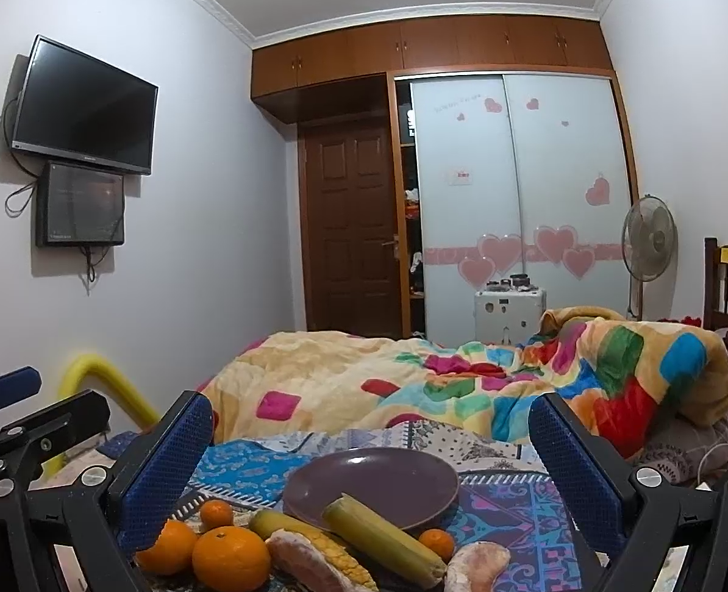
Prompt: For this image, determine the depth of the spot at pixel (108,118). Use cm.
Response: It's about 112.4 cm away.

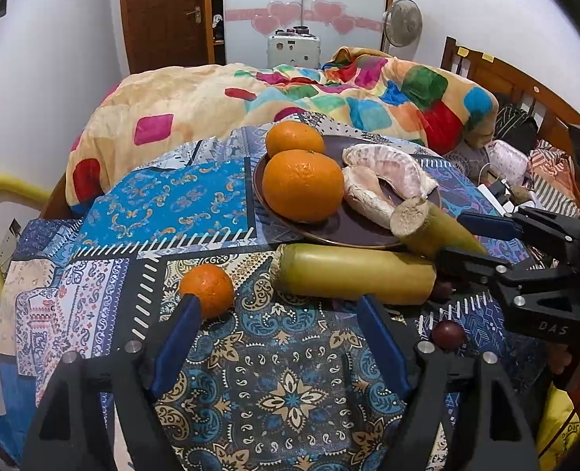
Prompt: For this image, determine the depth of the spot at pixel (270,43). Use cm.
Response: It's about 127.0 cm away.

